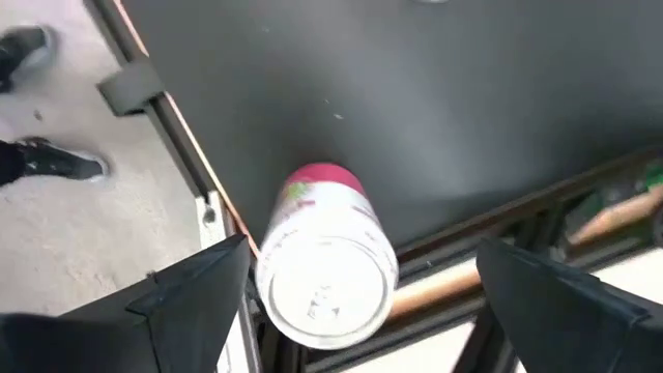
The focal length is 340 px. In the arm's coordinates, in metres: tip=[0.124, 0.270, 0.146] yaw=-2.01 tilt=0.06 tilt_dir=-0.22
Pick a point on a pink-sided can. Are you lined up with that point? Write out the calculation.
Pink-sided can: at (326, 258)
Going straight down, the gripper lands at: (349, 153)
Offset right in the image ~ -0.013 m
Offset up in the image ~ -0.018 m
Image right, in the arm's axes = (cos(yaw), sin(yaw)) = (cos(-2.01), sin(-2.01)) = (-0.425, -0.905)
Image up, in the arm's axes = (-sin(yaw), cos(yaw)) = (0.905, -0.425)
Move = offset right * image right + offset up * image up = -0.013 * (-0.425, -0.905) + (-0.018) * (0.905, -0.425) = (-0.011, 0.019) m
New position = tip + move = (0.124, 0.270) + (-0.011, 0.019) = (0.113, 0.289) m
Distance to move = sqrt((-0.011)**2 + 0.019**2) = 0.022 m
Lined up (within 0.02 m)? 0.022 >= 0.02, so no
